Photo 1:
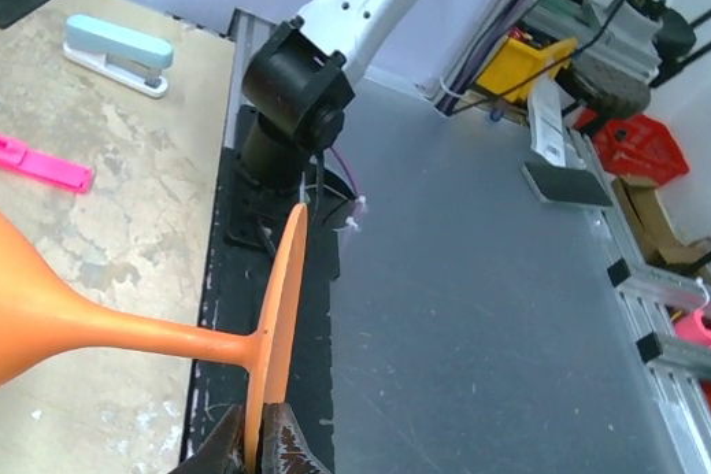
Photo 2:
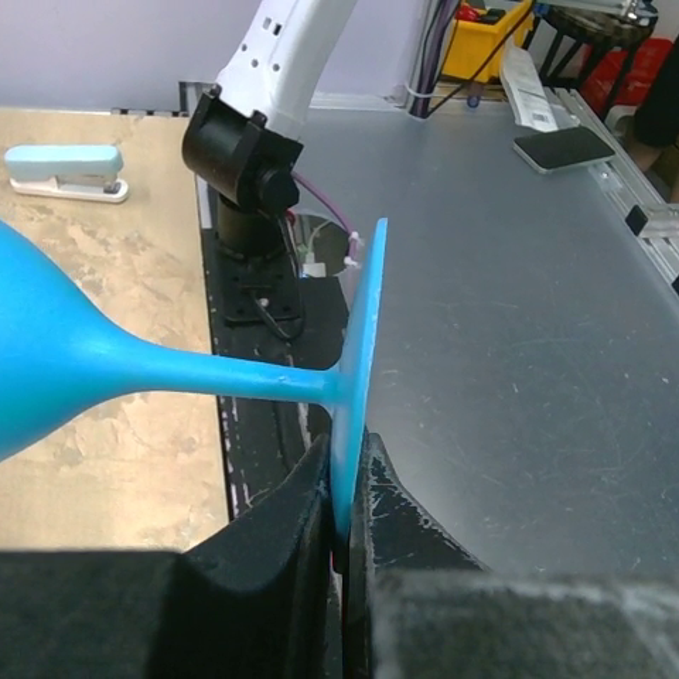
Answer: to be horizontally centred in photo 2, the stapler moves right.
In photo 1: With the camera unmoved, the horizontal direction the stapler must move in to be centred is right.
